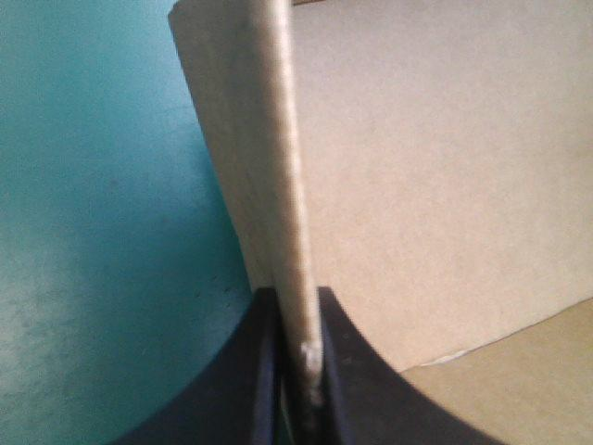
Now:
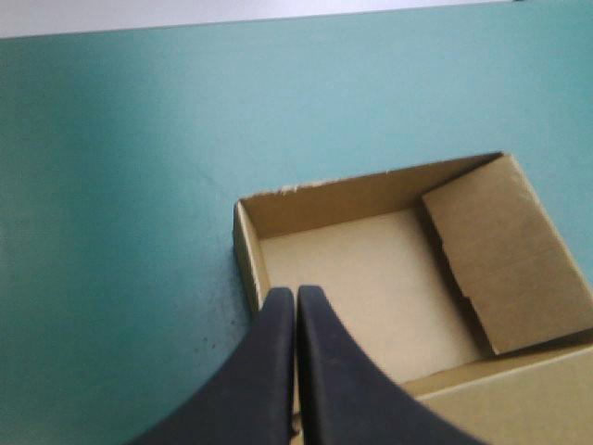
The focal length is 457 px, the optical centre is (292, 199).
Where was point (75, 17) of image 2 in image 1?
out of view
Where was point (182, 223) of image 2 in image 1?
[156, 73]
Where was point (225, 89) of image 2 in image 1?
out of view
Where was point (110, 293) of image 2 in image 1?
[28, 194]
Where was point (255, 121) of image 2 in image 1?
out of view
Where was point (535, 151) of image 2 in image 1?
out of view
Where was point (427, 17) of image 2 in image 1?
out of view
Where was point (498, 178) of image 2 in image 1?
out of view
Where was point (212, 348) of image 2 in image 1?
[210, 297]
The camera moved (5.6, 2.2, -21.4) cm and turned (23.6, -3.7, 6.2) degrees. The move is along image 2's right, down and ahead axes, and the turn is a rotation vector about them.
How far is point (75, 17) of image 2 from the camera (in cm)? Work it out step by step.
In image 1: out of view, so can't triangulate
Depth ≈ 60.6 cm
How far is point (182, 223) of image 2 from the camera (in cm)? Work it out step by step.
In image 1: (156, 73)
Lens distortion: small
Corrected for the turn = (156, 73) rotated by (-23.6, 3.7, -6.2) degrees = (188, 278)
Parallax in y = 278 - 223 = 55 px
Pixels from centre = 278 - 199 = 79 px
Depth = (focal length · move down - pixels from centre · move ahead) / parallax = (457 · 2.2 - 79 · (-21.4)) / 55 = (1005.4 - (-1690.6)) / 55 = 2696 / 55 = 49.0 cm
